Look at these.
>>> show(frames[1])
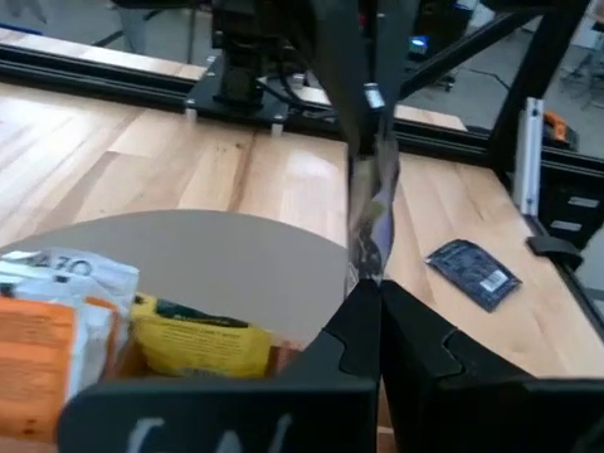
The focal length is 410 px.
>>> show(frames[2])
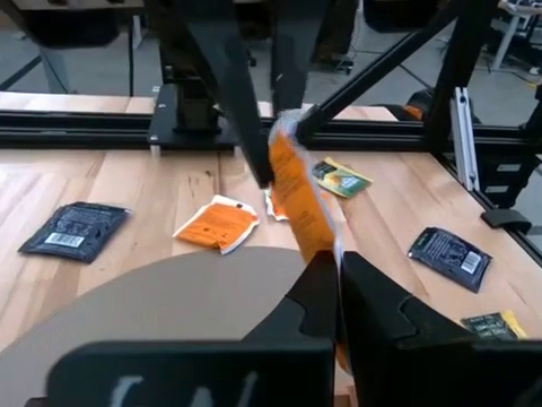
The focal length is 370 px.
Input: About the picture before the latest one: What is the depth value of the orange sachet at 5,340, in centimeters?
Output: 18.4 cm.
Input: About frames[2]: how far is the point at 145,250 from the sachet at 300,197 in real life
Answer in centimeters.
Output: 27.2 cm.
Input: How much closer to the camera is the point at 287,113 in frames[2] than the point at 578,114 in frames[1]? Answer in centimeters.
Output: 295.2 cm.
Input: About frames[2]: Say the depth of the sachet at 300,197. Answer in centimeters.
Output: 11.5 cm.
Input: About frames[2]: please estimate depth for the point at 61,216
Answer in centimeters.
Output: 37.5 cm.
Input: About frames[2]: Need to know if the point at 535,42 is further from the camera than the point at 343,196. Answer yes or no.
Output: Yes.
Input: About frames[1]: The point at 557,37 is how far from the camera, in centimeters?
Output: 44.6 cm.
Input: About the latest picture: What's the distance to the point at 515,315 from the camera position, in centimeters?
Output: 31.1 cm.
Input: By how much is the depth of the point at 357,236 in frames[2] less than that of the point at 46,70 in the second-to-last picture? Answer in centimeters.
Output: 14.5 cm.
